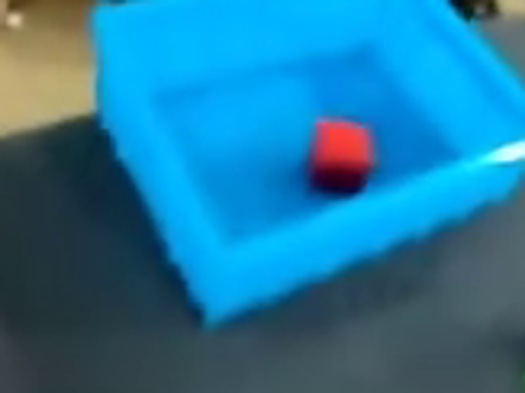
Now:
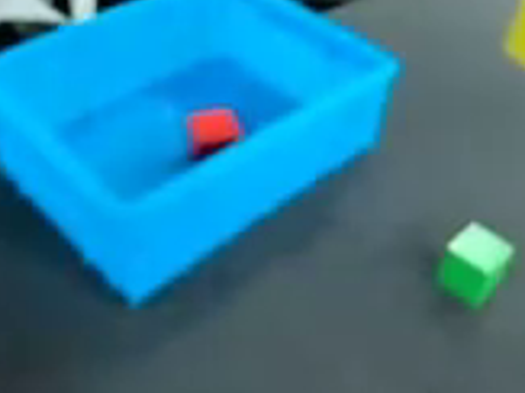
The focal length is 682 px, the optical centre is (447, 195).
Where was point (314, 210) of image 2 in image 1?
[424, 261]
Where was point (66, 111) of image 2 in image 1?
[187, 77]
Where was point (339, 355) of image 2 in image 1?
out of view
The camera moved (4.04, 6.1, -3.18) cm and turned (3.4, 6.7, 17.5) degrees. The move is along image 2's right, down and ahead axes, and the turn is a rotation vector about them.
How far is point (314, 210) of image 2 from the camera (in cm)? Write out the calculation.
Same point in image 1: (424, 261)
Lens distortion: small
Without the rotation = (424, 261) rotated by (-3.4, -6.7, -17.5) degrees = (372, 319)
Shift in y = 319 - 210 = 109 px
Pixels from centre = 319 - 195 = 124 px
Depth = (focal length × move down - pixels from centre × move ahead) / shift = (682 × 6.1 - 124 × (-3.18)) / 109 = (4160.2 - (-394.32)) / 109 = 4554.52 / 109 = 41.8 cm
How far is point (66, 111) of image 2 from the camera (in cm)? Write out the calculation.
Same point in image 1: (187, 77)
Lens distortion: too large to triangulate
Depth ≈ 40.0 cm
